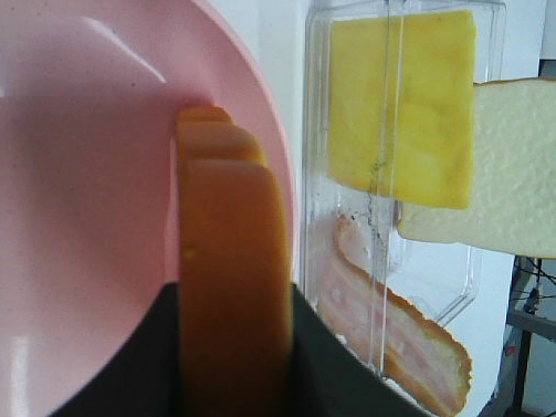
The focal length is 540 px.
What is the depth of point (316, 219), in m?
0.292
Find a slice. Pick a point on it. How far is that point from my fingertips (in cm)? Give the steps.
Where the fingertips would meet: at (225, 321), depth ≈ 12.1 cm
Slice: at (523, 212), depth ≈ 31.5 cm
Ahead = object depth − fingertip depth = 31.5 − 12.1 = 19.4 cm
Right of the fingertips ≈ 17.0 cm
Down from the fingertips ≈ -1.2 cm
Straight-line distance = √(ahead² + right² + down²) = √(19.4² + 17.0² + (-1.2)²) = 25.8 cm
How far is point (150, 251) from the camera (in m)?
0.208
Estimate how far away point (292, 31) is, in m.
0.262
